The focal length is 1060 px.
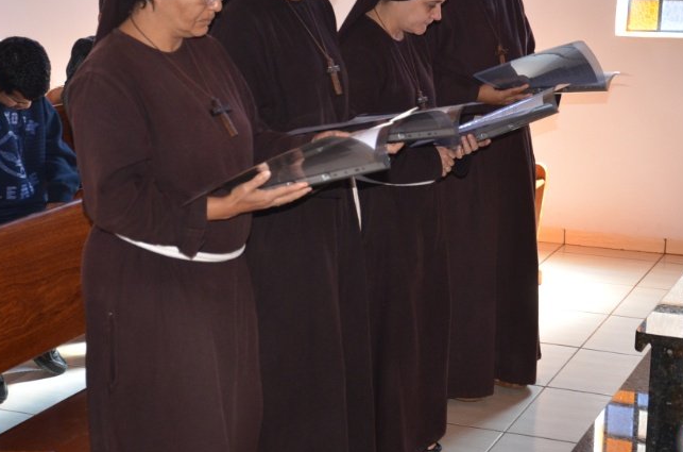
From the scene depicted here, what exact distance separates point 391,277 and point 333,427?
75 centimetres

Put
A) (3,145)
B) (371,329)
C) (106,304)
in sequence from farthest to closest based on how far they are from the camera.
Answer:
(3,145) → (371,329) → (106,304)

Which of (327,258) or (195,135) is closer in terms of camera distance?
(195,135)

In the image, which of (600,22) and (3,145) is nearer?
(3,145)

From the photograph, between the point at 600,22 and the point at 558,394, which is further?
the point at 600,22

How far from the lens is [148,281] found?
2334 millimetres

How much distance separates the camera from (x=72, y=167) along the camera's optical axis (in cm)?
484

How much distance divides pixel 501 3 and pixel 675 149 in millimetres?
2956

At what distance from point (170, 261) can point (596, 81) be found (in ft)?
6.10

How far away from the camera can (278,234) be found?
9.72 feet

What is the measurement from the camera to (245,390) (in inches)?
99.2

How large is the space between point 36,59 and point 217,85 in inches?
80.7

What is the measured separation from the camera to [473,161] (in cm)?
444

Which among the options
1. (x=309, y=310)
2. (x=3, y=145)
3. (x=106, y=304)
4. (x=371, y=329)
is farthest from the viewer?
(x=3, y=145)

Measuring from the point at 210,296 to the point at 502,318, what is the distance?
2501 mm

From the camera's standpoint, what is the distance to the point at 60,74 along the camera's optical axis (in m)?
8.56

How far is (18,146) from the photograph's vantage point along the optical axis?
178 inches

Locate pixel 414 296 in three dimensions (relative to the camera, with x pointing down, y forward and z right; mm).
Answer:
(247, 3727, 258)

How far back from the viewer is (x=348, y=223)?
10.5ft

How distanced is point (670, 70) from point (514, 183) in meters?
2.92

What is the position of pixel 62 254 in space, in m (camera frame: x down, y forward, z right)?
(0.08, 3.07, -0.81)

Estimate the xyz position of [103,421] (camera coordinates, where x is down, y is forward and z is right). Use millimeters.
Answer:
(439, 2374, -535)

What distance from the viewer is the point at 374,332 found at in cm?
366
